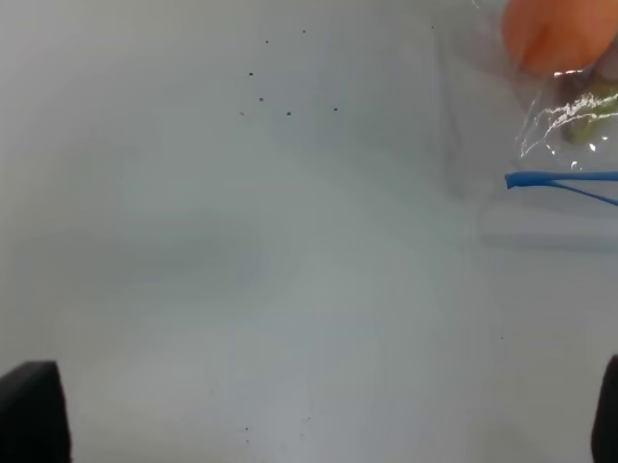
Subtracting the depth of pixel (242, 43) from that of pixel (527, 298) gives -64mm.
